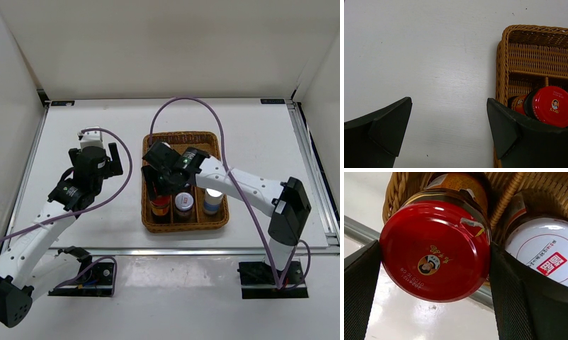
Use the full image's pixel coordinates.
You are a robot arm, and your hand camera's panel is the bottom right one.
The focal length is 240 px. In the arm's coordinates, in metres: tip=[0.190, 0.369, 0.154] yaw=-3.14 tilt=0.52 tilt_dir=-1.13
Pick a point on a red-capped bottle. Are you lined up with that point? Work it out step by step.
Red-capped bottle: pixel (434, 251)
Spot straight below the gripper: (434, 247)
Error right in the picture ≈ 0.004 m
Error up in the picture ≈ 0.007 m
Picture right, in the arm's axes = (cos(yaw), sin(yaw)) = (cos(-3.14), sin(-3.14)) = (-1.000, -0.002)
Picture up, in the arm's axes = (-sin(yaw), cos(yaw)) = (0.002, -1.000)
Move = error right * picture right + error up * picture up = 0.004 * (-1.000, -0.002) + 0.007 * (0.002, -1.000) = (-0.004, -0.007) m
New position = tip + move = (0.190, 0.369) + (-0.004, -0.007) = (0.186, 0.362) m
Length of the move = sqrt((-0.004)^2 + (-0.007)^2) = 0.008 m
Lined up (within 0.02 m)? 0.008 < 0.02, so yes
